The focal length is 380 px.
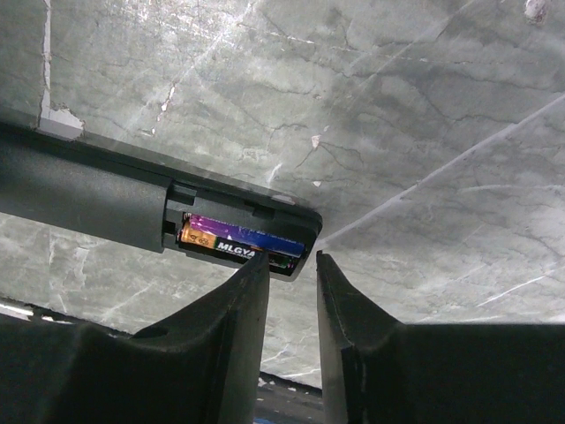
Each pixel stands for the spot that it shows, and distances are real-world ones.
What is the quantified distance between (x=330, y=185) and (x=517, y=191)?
0.214 ft

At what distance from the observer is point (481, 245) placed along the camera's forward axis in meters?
0.147

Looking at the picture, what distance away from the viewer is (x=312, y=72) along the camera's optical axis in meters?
0.110

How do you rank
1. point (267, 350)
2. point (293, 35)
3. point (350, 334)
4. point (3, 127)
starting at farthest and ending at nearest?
point (267, 350), point (3, 127), point (293, 35), point (350, 334)

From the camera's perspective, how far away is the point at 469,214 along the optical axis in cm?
13.7

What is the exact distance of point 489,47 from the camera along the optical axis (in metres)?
0.099

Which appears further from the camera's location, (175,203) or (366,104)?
(175,203)

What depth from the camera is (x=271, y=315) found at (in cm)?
19.6

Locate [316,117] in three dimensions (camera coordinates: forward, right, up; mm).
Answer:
(120, 11, 30)

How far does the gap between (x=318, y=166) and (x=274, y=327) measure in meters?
0.106

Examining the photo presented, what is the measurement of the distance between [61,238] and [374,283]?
0.141m

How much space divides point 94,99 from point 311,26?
2.87 inches

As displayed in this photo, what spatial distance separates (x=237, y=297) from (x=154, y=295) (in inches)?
4.51

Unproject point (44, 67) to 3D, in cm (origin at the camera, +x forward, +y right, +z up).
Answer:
(12.0, -7.2, 4.4)

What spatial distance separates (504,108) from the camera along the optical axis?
10.9 centimetres

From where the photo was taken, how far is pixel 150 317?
0.691 ft

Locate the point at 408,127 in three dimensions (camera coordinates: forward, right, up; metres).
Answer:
(0.118, 0.039, 0.026)

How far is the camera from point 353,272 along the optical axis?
6.56 inches

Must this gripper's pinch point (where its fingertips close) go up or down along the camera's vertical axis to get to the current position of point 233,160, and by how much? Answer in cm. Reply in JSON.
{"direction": "up", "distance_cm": 3.6}

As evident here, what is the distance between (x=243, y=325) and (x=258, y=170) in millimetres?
60

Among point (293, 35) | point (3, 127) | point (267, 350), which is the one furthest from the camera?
point (267, 350)

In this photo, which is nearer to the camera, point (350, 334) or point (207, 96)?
point (350, 334)

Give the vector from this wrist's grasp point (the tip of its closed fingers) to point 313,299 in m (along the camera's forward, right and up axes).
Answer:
(0.033, 0.011, -0.024)

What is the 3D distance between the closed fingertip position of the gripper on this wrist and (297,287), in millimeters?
34

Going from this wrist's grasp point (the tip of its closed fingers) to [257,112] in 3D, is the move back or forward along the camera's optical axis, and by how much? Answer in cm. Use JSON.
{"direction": "back", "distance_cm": 2.8}

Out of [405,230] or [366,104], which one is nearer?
[366,104]

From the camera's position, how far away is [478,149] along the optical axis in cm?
11.9
